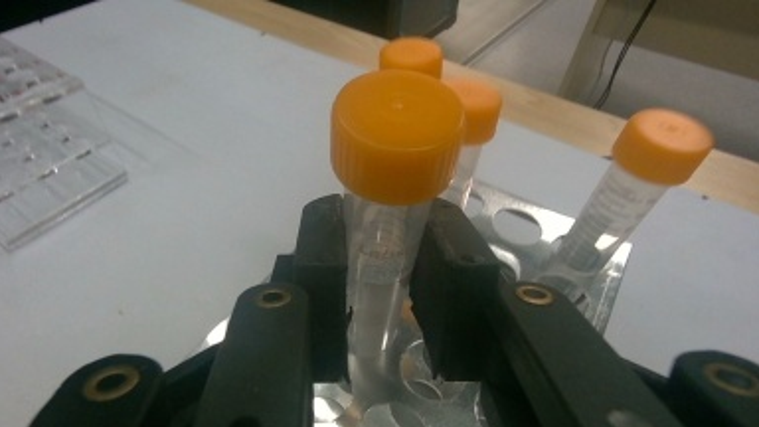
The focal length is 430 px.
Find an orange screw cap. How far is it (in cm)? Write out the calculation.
Pixel: (479, 97)
Endpoints: (468, 80), (490, 139)
Size in the image = sqrt((490 - 468)^2 + (139 - 80)^2) = 63 px
Actual size ≈ 1.9 cm
Depth = focal length * actual size / size in the image = 430 * 1.9 / 63 = 13.0 cm
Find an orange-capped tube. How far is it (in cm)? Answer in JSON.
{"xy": [663, 143], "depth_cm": 11.3}
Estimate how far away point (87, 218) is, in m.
0.26
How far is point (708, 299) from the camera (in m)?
0.23
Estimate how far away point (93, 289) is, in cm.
22.9
